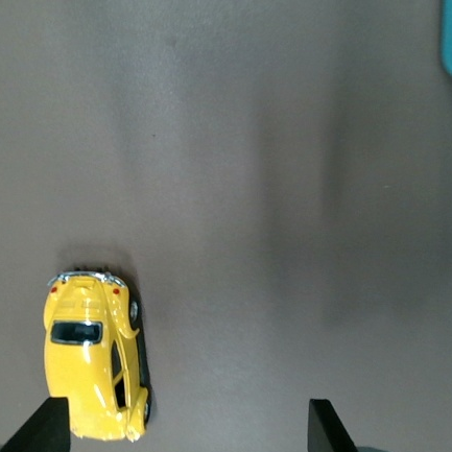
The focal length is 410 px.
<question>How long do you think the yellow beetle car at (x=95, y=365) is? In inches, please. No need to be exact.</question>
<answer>about 4 inches</answer>
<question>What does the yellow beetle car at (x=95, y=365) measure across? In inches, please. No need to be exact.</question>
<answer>about 2 inches</answer>
